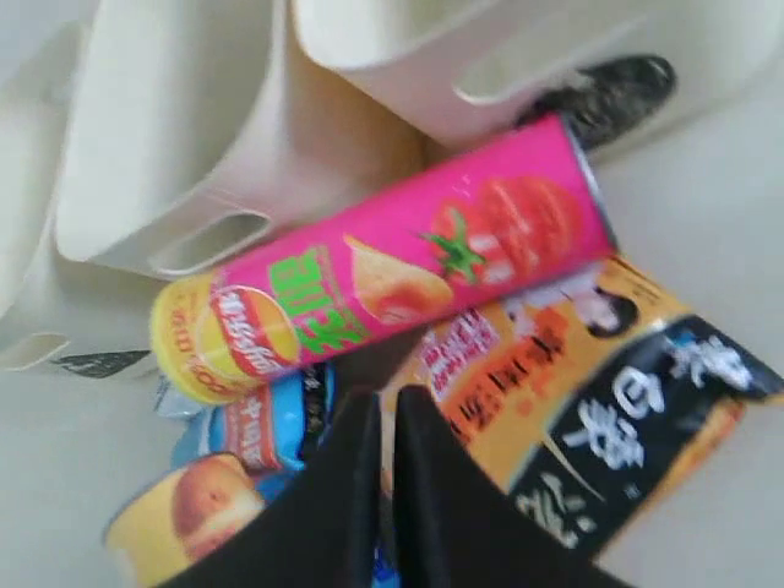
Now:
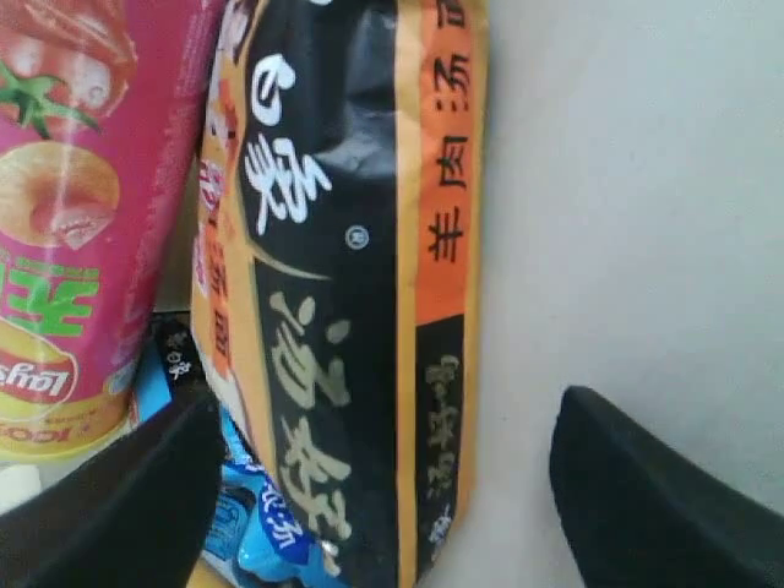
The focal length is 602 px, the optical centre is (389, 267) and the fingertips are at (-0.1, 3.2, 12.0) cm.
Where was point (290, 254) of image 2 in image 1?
[586, 472]
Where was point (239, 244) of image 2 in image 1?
[530, 425]
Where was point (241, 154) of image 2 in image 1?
[579, 394]
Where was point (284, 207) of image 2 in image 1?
[602, 451]
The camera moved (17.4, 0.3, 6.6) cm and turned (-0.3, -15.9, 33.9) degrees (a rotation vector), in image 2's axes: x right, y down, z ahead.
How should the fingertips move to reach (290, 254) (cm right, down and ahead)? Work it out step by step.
Same point in image 1: (586, 472)
Lens distortion: small
Without the rotation = (586, 472) rotated by (0.3, 15.9, -33.9) degrees = (886, 280)
Parallax in x = 886 - 290 = 596 px
Pixels from centre = 886 - 389 = 497 px
Depth = (focal length * move right - pixels from centre * move ahead) / parallax = (602 * 17.4 - 497 * 6.6) / 596 = (10474.8 - 3280.2) / 596 = 7194.6 / 596 = 12.1 cm
Right of the camera = (x - centre x) * depth / focal length = (290 - 389) * 12.1 / 602 = -2.0 cm
Down from the camera = (y - centre y) * depth / focal length = (254 - 267) * 12.1 / 602 = -0.3 cm
From the fingertips = (right, down, depth) - fingertips = (-2.0, -0.3, 12.1) - (-0.1, 3.2, 12.0) = (-1.9, -3.5, 0.1) cm
Between the fingers? no
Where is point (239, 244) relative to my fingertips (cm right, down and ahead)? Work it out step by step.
Same point in image 1: (530, 425)
Lens distortion: small
Without the rotation = (530, 425) rotated by (0.3, 15.9, -33.9) degrees = (790, 271)
Parallax in x = 790 - 239 = 551 px
Pixels from centre = 790 - 389 = 401 px
Depth = (focal length * move right - pixels from centre * move ahead) / parallax = (602 * 17.4 - 401 * 6.6) / 551 = (10474.8 - 2646.6) / 551 = 7828.2 / 551 = 14.2 cm
Right of the camera = (x - centre x) * depth / focal length = (239 - 389) * 14.2 / 602 = -3.5 cm
Down from the camera = (y - centre y) * depth / focal length = (244 - 267) * 14.2 / 602 = -0.5 cm
From the fingertips = (right, down, depth) - fingertips = (-3.5, -0.5, 14.2) - (-0.1, 3.2, 12.0) = (-3.4, -3.7, 2.2) cm
Between the fingers? no
